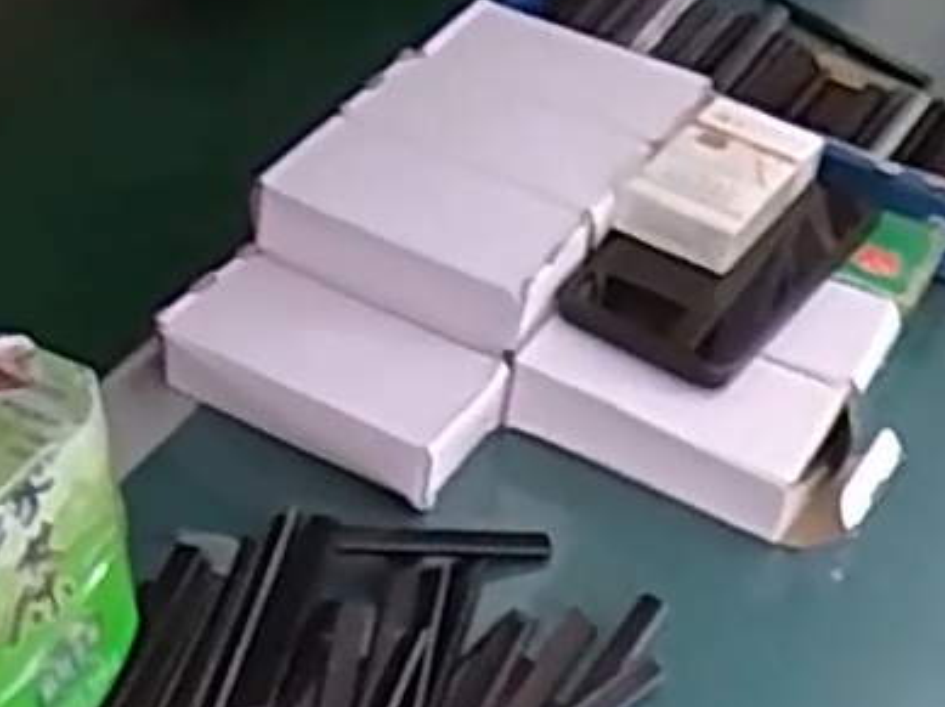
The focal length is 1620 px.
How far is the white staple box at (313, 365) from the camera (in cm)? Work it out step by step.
Endpoints: (180, 297), (480, 443)
Physical span ≈ 13.3 cm
Apparent span = sqrt((480 - 180)^2 + (443 - 297)^2) = 334 px
Distance from the camera = focal length * physical span / apparent span = 1620 * 13.3 / 334 = 64.5 cm
